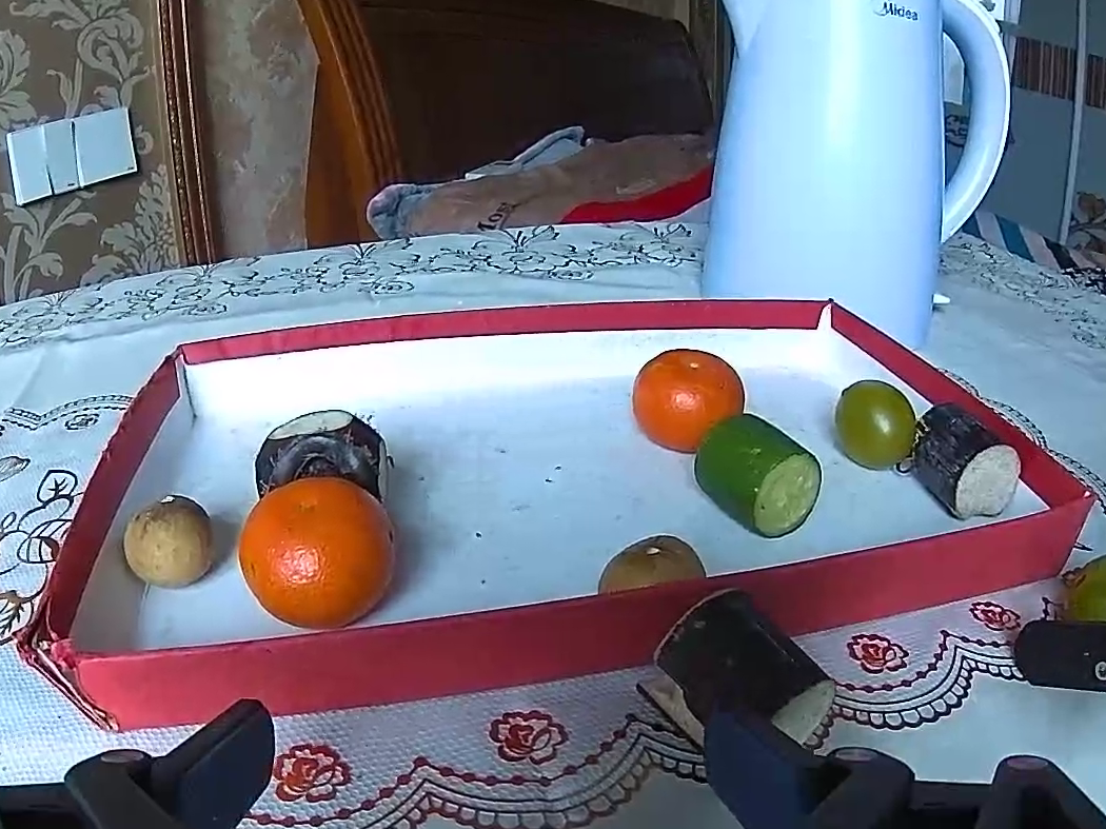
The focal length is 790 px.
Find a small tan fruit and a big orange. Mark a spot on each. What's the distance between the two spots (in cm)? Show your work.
Small tan fruit: pixel (168, 536), depth: about 21.8 cm
Big orange: pixel (314, 550), depth: about 19.9 cm
Offset across the image: about 4.9 cm
Depth offset = 21.8 - 19.9 = 1.9 cm
Distance = sqrt(offset across the image^2 + depth offset^2) = sqrt(4.9^2 + 1.9^2) = 5.3 cm
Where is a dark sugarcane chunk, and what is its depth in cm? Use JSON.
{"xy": [963, 465], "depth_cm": 24.4}
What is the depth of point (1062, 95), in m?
2.29
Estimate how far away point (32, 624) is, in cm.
16.7
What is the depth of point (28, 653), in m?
0.16
